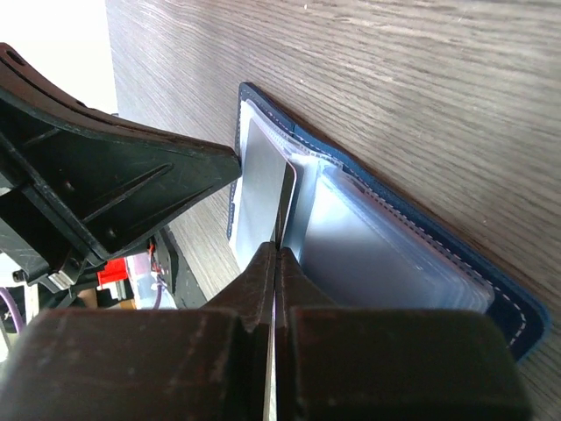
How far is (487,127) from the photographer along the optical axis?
3.11 inches

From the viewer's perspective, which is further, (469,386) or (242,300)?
(242,300)

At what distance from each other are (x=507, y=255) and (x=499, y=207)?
0.038ft

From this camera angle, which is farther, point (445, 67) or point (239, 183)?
point (239, 183)

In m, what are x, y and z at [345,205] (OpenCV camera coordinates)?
(0.021, -0.001, 0.114)

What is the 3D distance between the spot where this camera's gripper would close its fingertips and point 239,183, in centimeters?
6.0

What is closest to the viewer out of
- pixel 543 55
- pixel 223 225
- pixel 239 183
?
pixel 543 55

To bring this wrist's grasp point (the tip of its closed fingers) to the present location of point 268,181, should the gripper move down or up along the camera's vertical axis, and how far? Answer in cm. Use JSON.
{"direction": "up", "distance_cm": 3.1}

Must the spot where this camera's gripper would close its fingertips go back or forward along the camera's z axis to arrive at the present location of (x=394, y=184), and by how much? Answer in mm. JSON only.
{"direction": "back", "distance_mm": 44}

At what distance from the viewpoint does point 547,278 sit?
7.4cm

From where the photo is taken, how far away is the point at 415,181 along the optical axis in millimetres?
99

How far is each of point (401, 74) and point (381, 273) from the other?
0.190ft

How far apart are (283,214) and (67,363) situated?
0.382 ft

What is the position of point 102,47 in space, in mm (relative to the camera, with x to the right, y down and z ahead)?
(-306, -276, 578)

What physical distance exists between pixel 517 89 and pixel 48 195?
168mm

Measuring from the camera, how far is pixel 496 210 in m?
0.081

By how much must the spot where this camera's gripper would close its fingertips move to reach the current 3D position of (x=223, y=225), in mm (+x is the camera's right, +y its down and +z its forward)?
(-39, -7, 95)

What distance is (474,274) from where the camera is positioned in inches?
3.36

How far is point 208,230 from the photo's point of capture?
0.277 meters

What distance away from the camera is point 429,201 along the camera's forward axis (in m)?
0.096

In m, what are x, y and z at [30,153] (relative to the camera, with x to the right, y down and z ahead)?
(-0.103, -0.023, 0.139)

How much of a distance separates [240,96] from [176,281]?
289 mm

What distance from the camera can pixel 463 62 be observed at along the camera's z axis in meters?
0.081

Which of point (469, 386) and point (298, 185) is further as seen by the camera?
point (298, 185)

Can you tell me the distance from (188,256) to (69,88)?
1.454 ft

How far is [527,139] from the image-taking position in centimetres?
7.3

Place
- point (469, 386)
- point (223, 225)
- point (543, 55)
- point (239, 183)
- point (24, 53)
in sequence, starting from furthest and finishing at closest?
point (24, 53) > point (223, 225) > point (239, 183) > point (543, 55) > point (469, 386)
